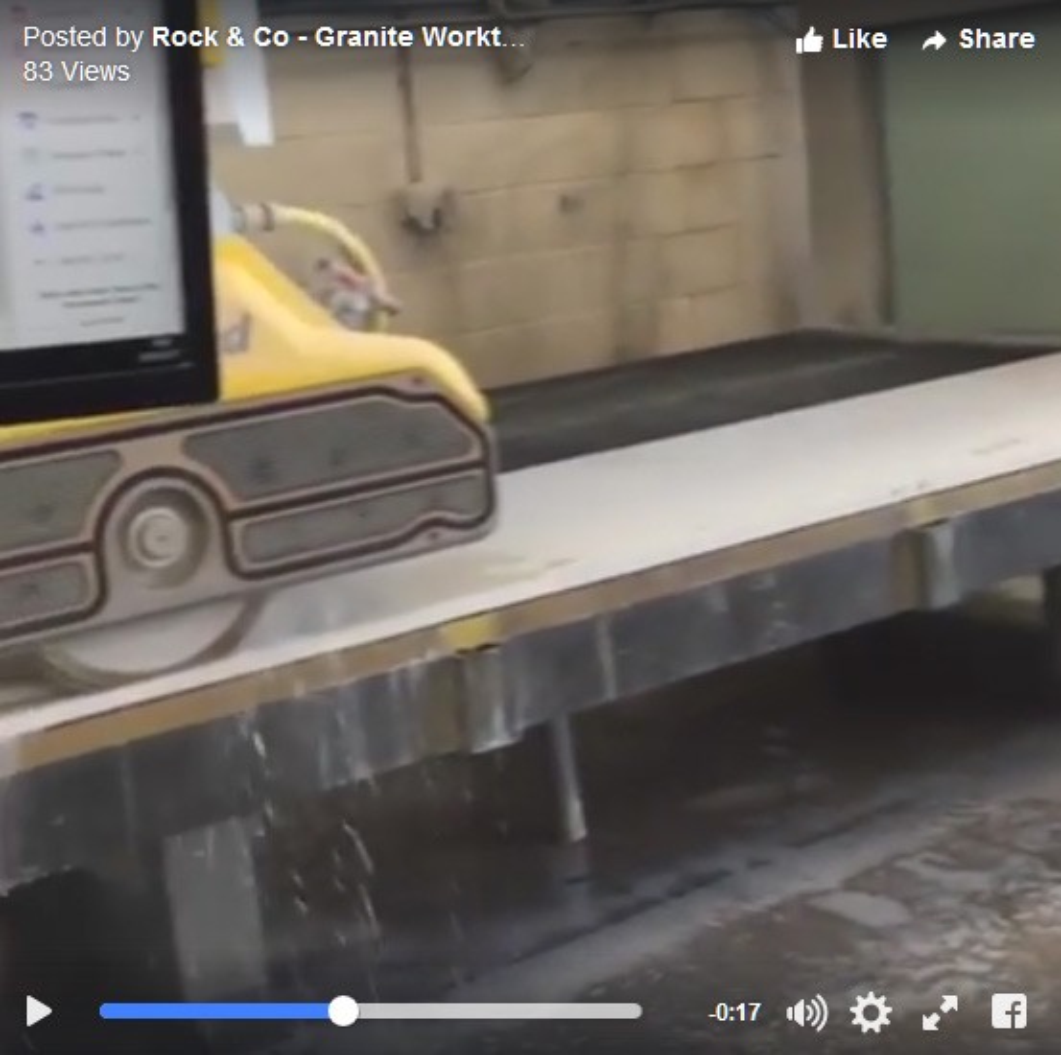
Tell me the width of the metal support leg seen at x=215, y=910 in the real world. (Unit: meters) Answer: around 0.15 m
